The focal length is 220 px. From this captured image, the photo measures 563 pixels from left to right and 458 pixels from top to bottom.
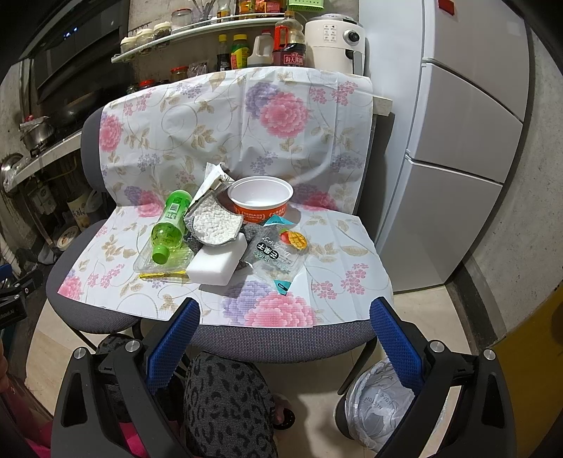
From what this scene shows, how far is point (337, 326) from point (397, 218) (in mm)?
415

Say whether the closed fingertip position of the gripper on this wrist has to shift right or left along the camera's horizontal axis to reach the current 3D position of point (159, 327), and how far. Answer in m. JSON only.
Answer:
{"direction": "left", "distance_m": 0.055}

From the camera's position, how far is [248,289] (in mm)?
357

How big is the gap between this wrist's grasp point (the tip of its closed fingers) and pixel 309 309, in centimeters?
21.5

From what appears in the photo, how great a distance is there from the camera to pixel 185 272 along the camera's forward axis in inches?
14.16

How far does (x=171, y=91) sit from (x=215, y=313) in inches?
20.22

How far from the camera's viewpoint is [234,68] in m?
0.640

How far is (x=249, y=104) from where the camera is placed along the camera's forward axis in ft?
1.386

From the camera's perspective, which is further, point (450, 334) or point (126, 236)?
point (450, 334)

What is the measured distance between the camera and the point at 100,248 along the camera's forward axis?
42.7 cm

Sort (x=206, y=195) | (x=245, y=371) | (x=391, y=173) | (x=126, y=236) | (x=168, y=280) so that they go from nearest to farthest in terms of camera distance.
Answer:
(x=245, y=371)
(x=168, y=280)
(x=206, y=195)
(x=126, y=236)
(x=391, y=173)

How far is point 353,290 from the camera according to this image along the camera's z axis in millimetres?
347

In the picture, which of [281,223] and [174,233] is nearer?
[174,233]

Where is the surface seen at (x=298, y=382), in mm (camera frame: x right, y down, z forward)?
(51, 476, 616)

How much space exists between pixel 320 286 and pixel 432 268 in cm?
70.3

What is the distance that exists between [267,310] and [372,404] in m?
0.379

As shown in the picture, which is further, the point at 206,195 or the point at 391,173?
the point at 391,173

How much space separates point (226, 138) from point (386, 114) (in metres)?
0.443

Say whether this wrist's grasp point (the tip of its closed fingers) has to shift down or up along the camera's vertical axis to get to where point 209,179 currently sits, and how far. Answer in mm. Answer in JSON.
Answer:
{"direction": "up", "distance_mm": 161}

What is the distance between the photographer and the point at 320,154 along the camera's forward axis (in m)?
0.474

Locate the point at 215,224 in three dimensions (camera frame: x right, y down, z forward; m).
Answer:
(-0.123, -0.029, 0.383)

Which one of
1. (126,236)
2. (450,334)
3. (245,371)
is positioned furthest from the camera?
(450,334)

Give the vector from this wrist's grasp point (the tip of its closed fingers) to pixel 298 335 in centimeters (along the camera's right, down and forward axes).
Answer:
(2.2, 10.3, 16.9)

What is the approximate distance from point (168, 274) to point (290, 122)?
1.351 feet

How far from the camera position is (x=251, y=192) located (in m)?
0.527

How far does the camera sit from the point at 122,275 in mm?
358

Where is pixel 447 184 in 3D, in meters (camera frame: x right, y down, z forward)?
(0.473, -0.162, 0.481)
